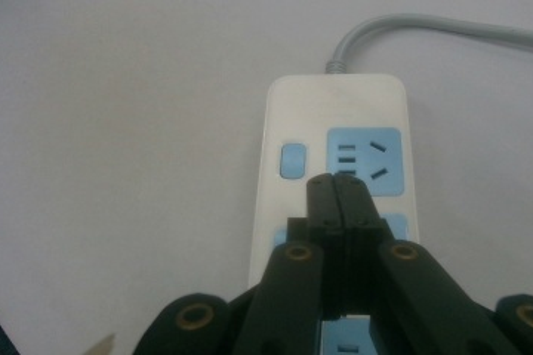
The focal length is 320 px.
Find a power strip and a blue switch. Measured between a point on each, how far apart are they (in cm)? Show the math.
Power strip: at (336, 129), depth ≈ 15.4 cm
Blue switch: at (292, 151), depth ≈ 15.1 cm
Difference across the image ≈ 2.4 cm
Depth difference = 15.4 - 15.1 = 0.3 cm
Total distance = √(difference across the image² + depth difference²) = √(2.4² + 0.3²) = 2.4 cm
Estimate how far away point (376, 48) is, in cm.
20.7
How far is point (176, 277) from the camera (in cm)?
16.2
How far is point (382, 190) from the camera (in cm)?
14.0
